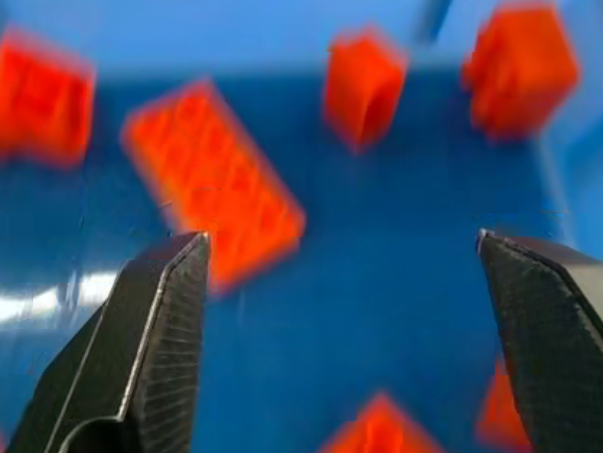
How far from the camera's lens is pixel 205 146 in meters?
0.17

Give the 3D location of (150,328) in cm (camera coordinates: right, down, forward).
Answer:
(-1.8, 1.2, 6.7)

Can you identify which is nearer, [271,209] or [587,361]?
[587,361]

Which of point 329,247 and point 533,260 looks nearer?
point 533,260

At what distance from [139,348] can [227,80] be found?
13.7cm

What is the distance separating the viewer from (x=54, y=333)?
0.532ft

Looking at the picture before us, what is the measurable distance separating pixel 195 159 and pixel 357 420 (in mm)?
89

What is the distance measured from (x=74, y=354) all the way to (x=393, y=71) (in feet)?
0.43

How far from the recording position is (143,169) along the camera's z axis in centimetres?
17.9

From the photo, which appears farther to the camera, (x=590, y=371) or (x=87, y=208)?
(x=87, y=208)

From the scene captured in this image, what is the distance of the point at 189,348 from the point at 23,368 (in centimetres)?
10.4

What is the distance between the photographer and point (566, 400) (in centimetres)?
7.5

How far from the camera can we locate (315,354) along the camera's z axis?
0.17m

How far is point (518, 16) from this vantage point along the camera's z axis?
178 millimetres

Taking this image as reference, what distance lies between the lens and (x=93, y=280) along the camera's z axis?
16.8 cm

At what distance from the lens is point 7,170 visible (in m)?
0.18

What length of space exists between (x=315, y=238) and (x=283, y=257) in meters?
0.01

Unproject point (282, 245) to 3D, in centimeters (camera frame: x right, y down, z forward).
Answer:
(-0.6, 0.6, 16.9)

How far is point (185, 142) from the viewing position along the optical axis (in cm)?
17.6

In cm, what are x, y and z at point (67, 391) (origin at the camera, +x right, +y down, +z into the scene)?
(-2.6, 1.8, 6.2)

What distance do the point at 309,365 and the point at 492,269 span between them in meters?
0.08
